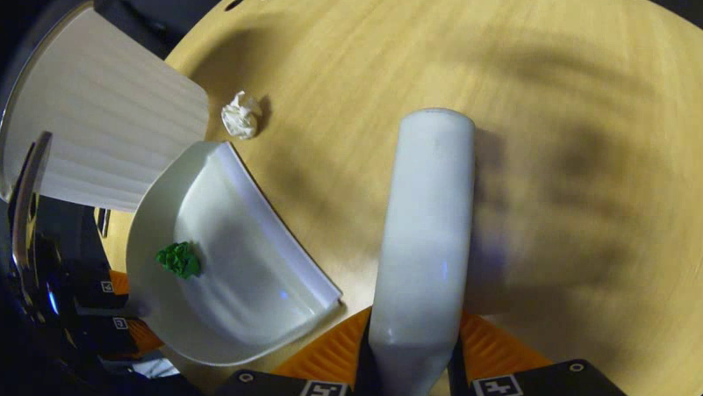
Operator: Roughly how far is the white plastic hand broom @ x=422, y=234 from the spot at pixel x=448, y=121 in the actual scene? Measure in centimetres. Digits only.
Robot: 5.3
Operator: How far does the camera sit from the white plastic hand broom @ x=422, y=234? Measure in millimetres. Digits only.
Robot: 101
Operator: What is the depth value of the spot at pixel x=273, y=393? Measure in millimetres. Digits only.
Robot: 61
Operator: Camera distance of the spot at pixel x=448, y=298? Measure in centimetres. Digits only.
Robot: 9.3
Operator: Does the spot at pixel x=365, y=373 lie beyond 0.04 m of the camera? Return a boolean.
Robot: True
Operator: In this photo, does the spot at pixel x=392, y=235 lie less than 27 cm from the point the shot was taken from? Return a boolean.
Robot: True
